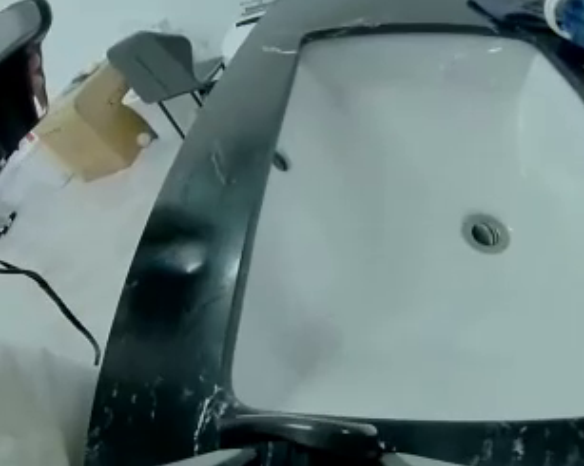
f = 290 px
Query: Which one is closer to the lens, pixel (271,175) or pixel (118,375), in this image?
Result: Going with pixel (118,375).
Query: Quick one: depth of pixel (233,272)?
Result: I'd say 16.1 cm.
Query: Estimate the true distance between pixel (73,280) and pixel (541,451).
Result: roughly 221.6 cm
Query: How far is pixel (118,375) located from pixel (271,175)?
Result: My estimate is 16.1 cm.
Query: Range to pixel (73,280)?
Result: Approximately 166.1 cm.
Query: In three-dimensional space, how far apart are pixel (233,272) and pixel (223,301)?
Result: ~1.8 cm
